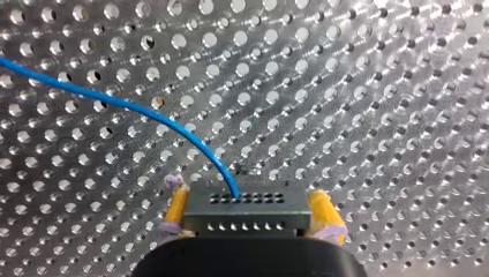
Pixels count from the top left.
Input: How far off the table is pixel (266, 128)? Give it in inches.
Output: Its height is 0.0 in.
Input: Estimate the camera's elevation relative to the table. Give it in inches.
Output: It's 9.3 in up.
